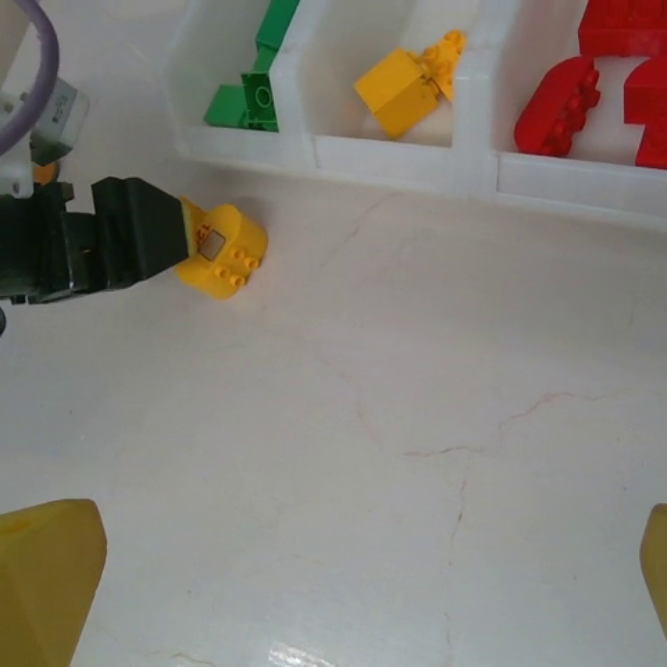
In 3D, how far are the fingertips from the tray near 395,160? The Euclidean distance from the gripper fingertips to the tray near 395,160 is 25.3 centimetres.
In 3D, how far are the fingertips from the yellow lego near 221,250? The Euclidean distance from the gripper fingertips to the yellow lego near 221,250 is 30.1 centimetres.
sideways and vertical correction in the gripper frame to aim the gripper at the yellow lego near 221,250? In the end effector's frame, pointing the fingers straight at the yellow lego near 221,250 calls for a shift of 10.0 centimetres left and 4.2 centimetres down.
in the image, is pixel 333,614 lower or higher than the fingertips Pixel 333,614 is lower in the image.
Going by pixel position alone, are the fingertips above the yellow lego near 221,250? No.
